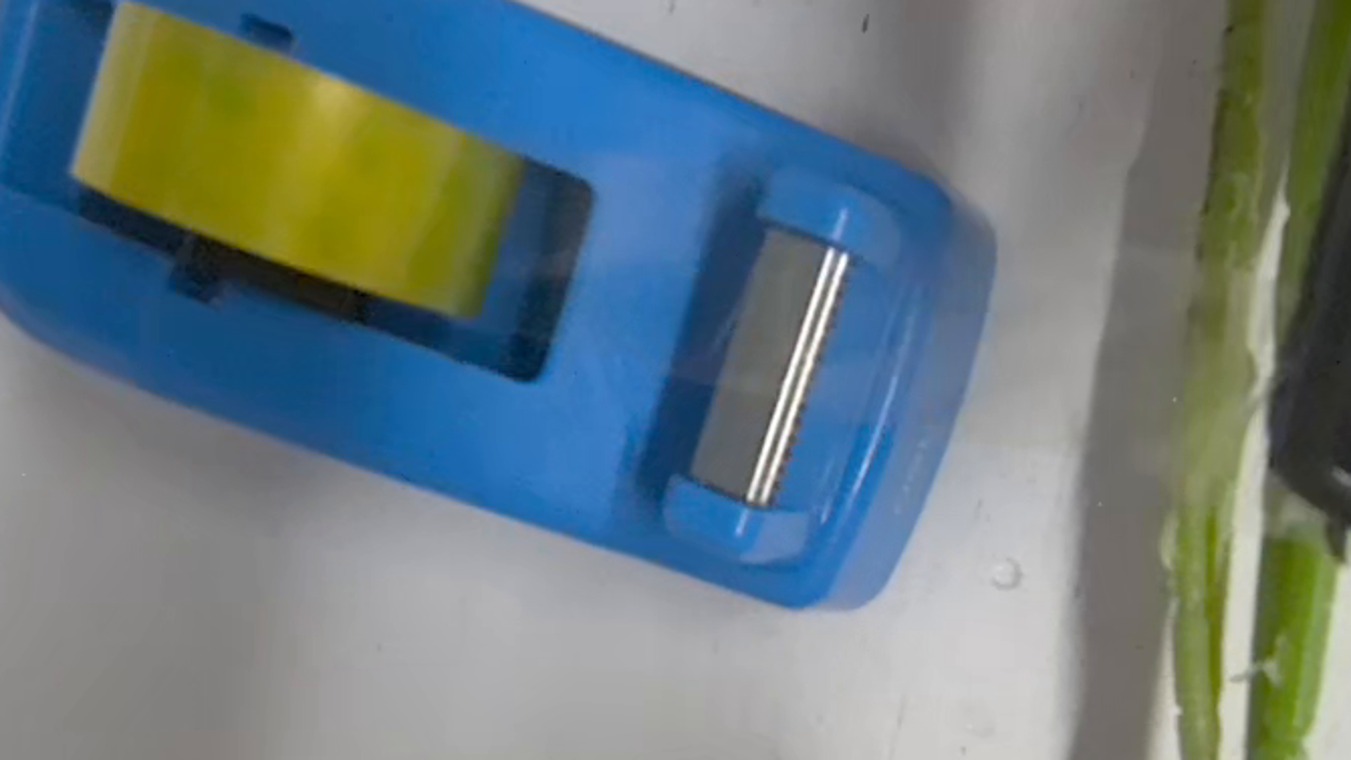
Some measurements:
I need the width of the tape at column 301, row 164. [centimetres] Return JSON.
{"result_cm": 1.9}
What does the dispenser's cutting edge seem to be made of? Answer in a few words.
Shiny metal
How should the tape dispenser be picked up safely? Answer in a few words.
By its sides, avoiding the serrated blade
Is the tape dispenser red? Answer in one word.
No
